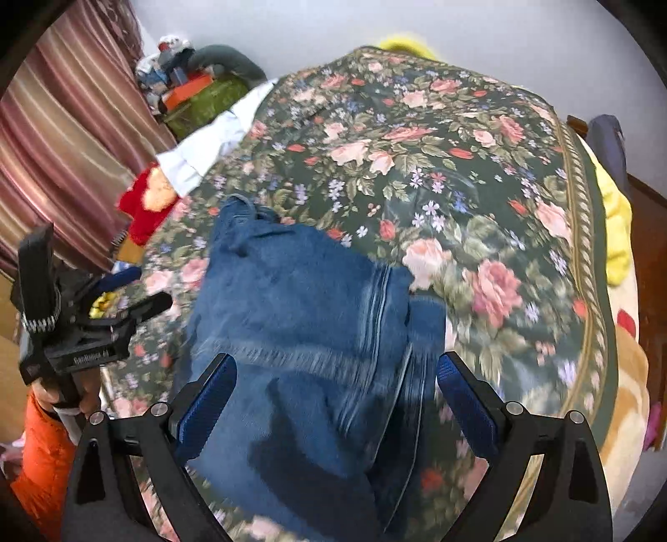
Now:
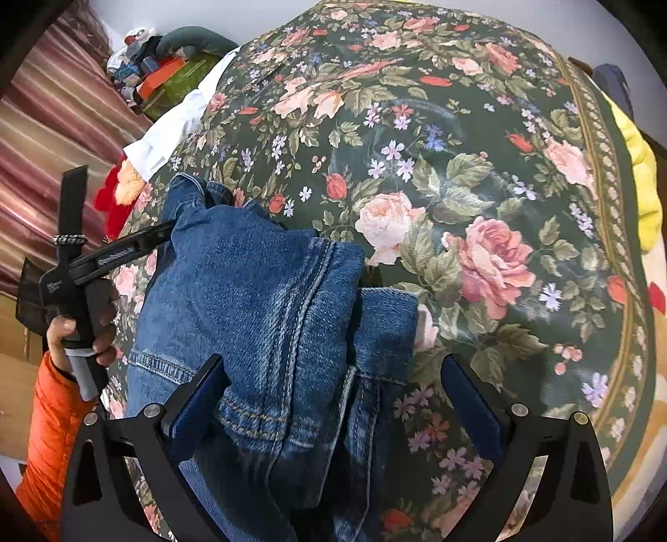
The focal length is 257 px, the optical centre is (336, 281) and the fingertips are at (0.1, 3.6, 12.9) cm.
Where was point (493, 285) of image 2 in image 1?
[495, 304]
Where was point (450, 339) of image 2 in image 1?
[464, 341]
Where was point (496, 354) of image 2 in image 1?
[496, 350]
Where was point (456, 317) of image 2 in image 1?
[469, 326]
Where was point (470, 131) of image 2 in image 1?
[484, 197]
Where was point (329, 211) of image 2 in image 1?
[382, 247]
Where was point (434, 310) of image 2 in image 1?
[454, 321]
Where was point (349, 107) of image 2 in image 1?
[399, 168]
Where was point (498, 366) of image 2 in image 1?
[498, 359]
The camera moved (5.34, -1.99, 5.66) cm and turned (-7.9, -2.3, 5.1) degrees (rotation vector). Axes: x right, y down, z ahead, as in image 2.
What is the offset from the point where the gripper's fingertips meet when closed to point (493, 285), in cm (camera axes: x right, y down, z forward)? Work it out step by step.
Match in image 1: (495, 304)
Lens distortion: significant, but it mostly cancels in the depth
Without the rotation = (495, 304) rotated by (7.9, 2.3, -5.1) degrees = (510, 254)
Parallax in y = 254 - 285 = -31 px
Pixels from centre = 254 - 281 = -27 px
Depth = (focal length · move down - pixels from centre · move ahead) / parallax = (257 · (-1.99) - (-27) · 5.66) / (-31) = (-511.43 - (-152.82)) / (-31) = -358.61 / (-31) = 11.6 cm
Right of the camera ≈ 8.3 cm
Down from the camera ≈ 0.2 cm
From the fingertips = (right, down, depth) - fingertips = (8.3, 0.2, 11.6) - (0.1, 3.6, 12.9) = (8.2, -3.4, -1.3) cm
Between the fingers? no
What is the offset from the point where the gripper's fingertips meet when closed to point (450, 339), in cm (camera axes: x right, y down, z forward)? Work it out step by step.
Match in image 1: (464, 341)
Lens distortion: significant, but it mostly cancels in the depth
Without the rotation = (464, 341) rotated by (7.9, 2.3, -5.1) degrees = (478, 294)
Parallax in y = 294 - 339 = -45 px
Pixels from centre = 294 - 281 = 13 px
Depth = (focal length · move down - pixels from centre · move ahead) / parallax = (257 · (-1.99) - 13 · 5.66) / (-45) = (-511.43 - 73.58) / (-45) = -585.01 / (-45) = 13.0 cm
Right of the camera ≈ 6.4 cm
Down from the camera ≈ 3.2 cm
From the fingertips = (right, down, depth) - fingertips = (6.4, 3.2, 13.0) - (0.1, 3.6, 12.9) = (6.3, -0.4, 0.1) cm
Between the fingers? no
